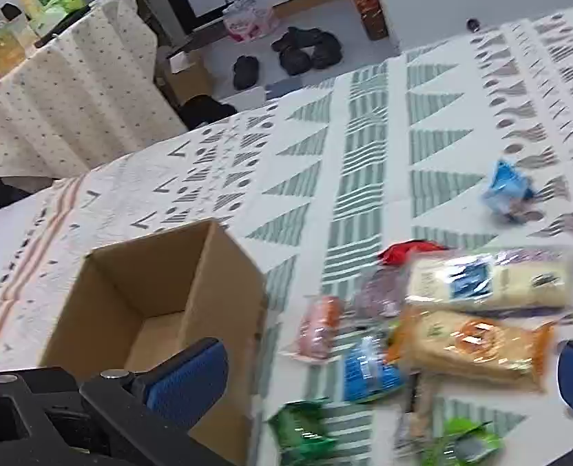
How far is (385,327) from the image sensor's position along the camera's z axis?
36.5cm

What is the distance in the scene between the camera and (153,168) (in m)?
0.832

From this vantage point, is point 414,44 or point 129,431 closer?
point 129,431

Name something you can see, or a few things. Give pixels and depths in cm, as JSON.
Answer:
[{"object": "orange cracker pack", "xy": [474, 340], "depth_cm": 29.7}, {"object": "blue packet", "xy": [366, 371], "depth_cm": 32.8}, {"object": "blue-labelled biscuit pack", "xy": [491, 282], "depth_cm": 32.9}, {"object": "bright green wrapper", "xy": [460, 447], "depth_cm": 26.3}]

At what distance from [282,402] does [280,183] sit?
30.7cm

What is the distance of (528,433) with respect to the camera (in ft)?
0.866

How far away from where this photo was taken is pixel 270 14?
8.570ft

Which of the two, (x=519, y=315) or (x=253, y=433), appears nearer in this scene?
(x=519, y=315)

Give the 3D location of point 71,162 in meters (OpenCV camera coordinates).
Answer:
(-0.475, -0.147, 1.050)

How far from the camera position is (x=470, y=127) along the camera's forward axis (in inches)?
20.22

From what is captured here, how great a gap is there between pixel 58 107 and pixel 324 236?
2.608 feet

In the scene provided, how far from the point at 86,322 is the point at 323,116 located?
418 millimetres

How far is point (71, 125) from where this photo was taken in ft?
3.432

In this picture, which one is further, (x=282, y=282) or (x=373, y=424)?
(x=282, y=282)

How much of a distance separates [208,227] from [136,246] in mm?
78

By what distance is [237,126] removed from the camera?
0.785 m

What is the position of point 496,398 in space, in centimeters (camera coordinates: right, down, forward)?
(12.8, 10.5, 29.1)

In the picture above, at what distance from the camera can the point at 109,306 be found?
18.42 inches
